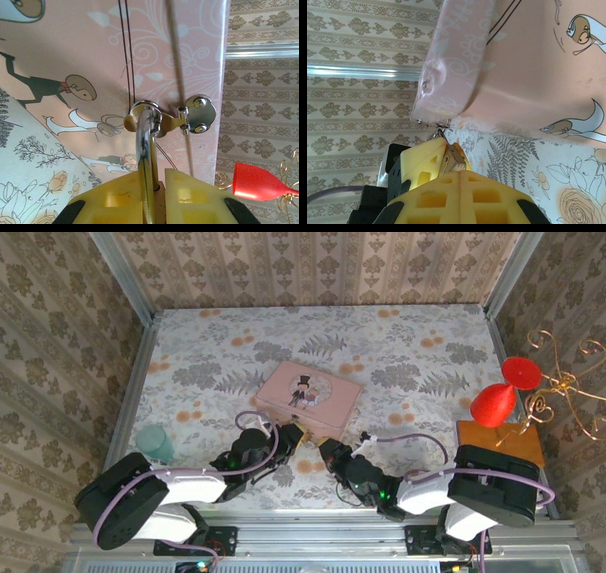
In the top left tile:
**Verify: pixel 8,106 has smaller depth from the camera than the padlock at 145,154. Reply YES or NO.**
NO

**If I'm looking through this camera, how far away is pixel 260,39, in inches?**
28.0 in

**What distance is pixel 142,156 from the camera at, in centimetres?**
6.7 cm

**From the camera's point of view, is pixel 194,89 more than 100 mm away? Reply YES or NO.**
NO

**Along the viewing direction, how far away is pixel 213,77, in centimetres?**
6.9 cm

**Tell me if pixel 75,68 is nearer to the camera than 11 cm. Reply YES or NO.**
YES

